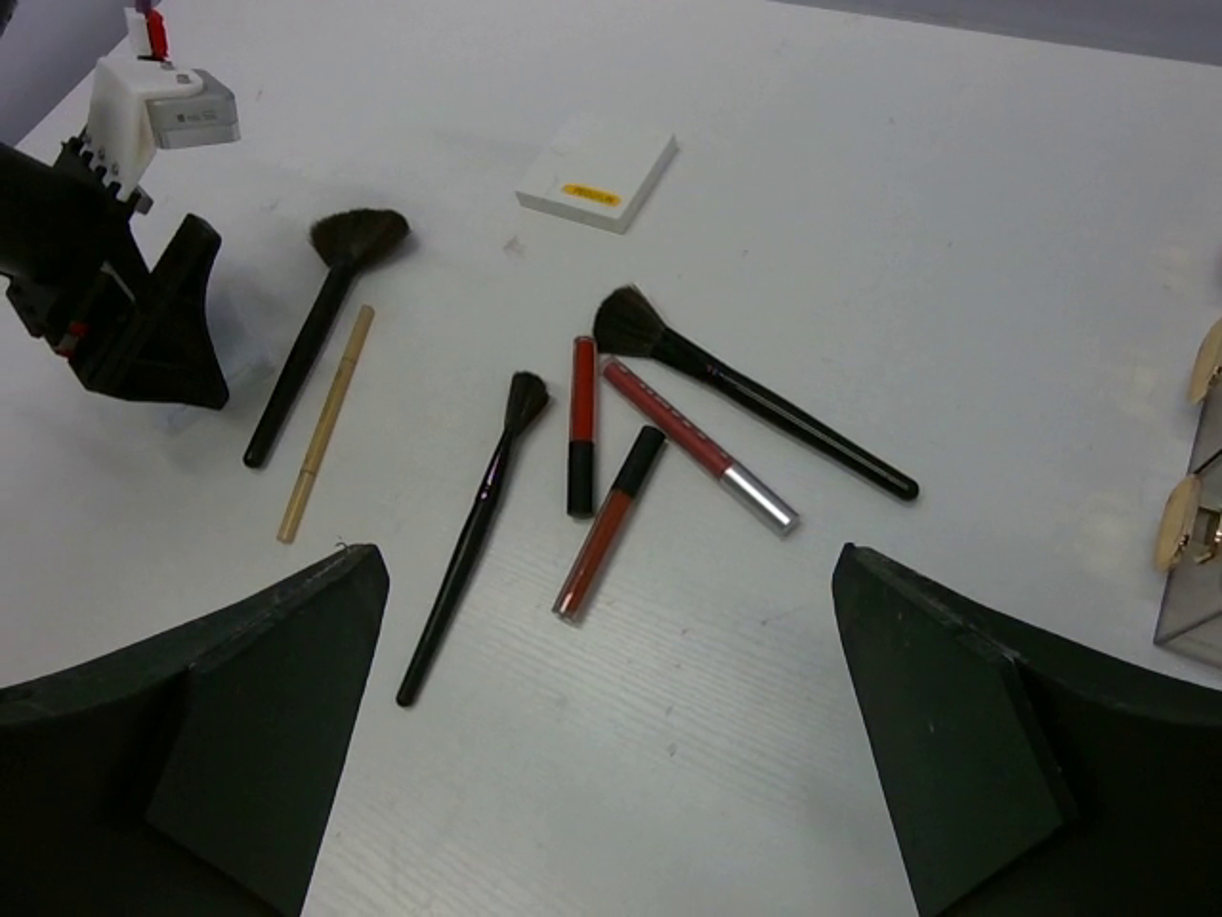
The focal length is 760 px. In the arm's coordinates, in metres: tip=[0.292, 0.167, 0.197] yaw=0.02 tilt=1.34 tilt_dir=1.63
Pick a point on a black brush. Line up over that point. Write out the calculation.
Black brush: pixel (631, 329)
Going straight down, the gripper lands at: (693, 715)
Error right in the image ≈ -0.022 m
Error up in the image ≈ 0.197 m
Image right, in the arm's axes = (cos(yaw), sin(yaw)) = (cos(0.02), sin(0.02)) = (1.000, 0.020)
Image up, in the arm's axes = (-sin(yaw), cos(yaw)) = (-0.020, 1.000)
Move = error right × image right + error up × image up = -0.022 × (1.000, 0.020) + 0.197 × (-0.020, 1.000) = (-0.026, 0.197) m
Goal = tip + move = (0.292, 0.167) + (-0.026, 0.197) = (0.266, 0.364) m
Length of the move = √((-0.026)² + 0.197²) = 0.199 m
Already lined up (within 0.02 m)? 0.199 ≥ 0.02, so no
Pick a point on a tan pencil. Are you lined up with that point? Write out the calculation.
Tan pencil: pixel (294, 511)
Going straight down, the gripper lands at: (693, 715)
Error right in the image ≈ -0.207 m
Error up in the image ≈ 0.109 m
Image right, in the arm's axes = (cos(yaw), sin(yaw)) = (cos(0.02), sin(0.02)) = (1.000, 0.020)
Image up, in the arm's axes = (-sin(yaw), cos(yaw)) = (-0.020, 1.000)
Move = error right × image right + error up × image up = -0.207 × (1.000, 0.020) + 0.109 × (-0.020, 1.000) = (-0.209, 0.105) m
Goal = tip + move = (0.292, 0.167) + (-0.209, 0.105) = (0.083, 0.272) m
Length of the move = √((-0.209)² + 0.105²) = 0.234 m
Lined up (within 0.02 m)? 0.234 ≥ 0.02, so no
